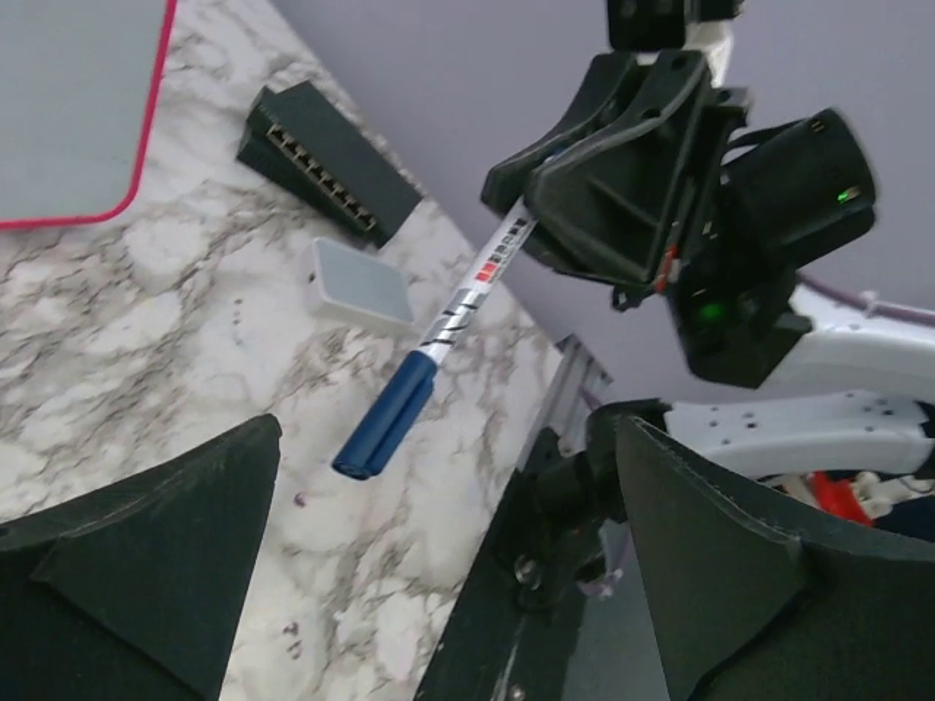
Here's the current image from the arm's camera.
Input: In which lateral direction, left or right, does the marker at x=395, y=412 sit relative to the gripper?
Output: left
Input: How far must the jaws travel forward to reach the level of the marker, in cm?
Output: 1.0 centimetres
